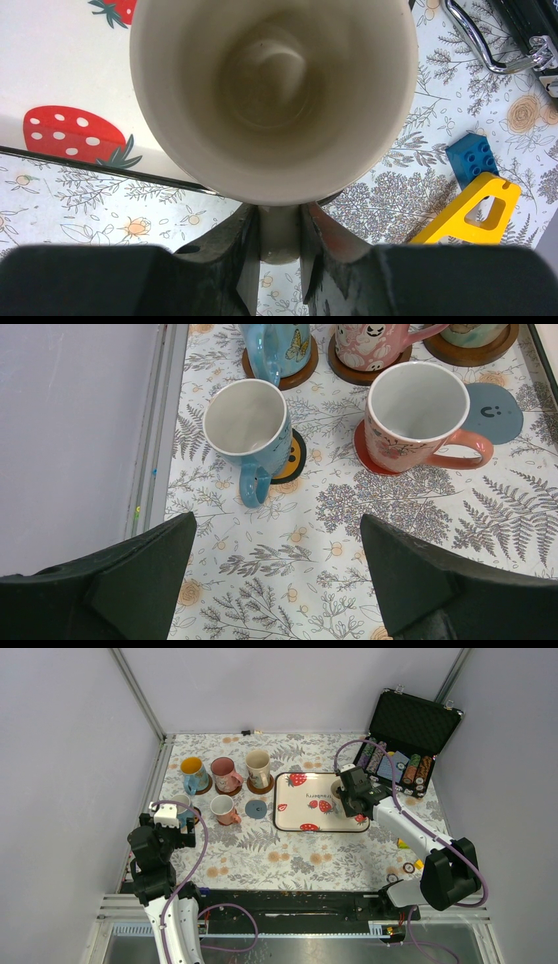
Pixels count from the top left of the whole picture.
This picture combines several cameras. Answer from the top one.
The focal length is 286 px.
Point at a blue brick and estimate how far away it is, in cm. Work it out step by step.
Location: (470, 158)
Endpoints: (462, 137), (478, 175)
Span in the image = √((478 − 462)² + (175 − 137)²) = 41 px
True span ≈ 3.9 cm
Depth = focal length × true span / span in the image = 286 × 3.9 / 41 = 27.2 cm
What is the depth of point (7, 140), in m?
0.203
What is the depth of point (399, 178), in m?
0.283
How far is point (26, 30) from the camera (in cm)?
18.9
